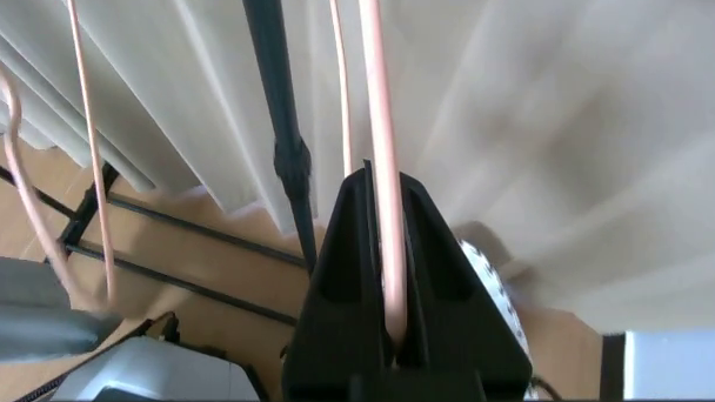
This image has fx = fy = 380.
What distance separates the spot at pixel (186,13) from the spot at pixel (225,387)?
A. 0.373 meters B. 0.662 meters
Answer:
B
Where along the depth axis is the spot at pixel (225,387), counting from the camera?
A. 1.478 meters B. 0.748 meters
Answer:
B
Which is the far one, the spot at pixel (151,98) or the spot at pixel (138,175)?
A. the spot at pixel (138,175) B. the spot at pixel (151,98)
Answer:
A
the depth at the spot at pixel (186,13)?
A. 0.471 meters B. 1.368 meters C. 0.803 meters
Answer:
A
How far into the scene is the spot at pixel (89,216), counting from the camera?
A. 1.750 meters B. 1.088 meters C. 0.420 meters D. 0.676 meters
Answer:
B
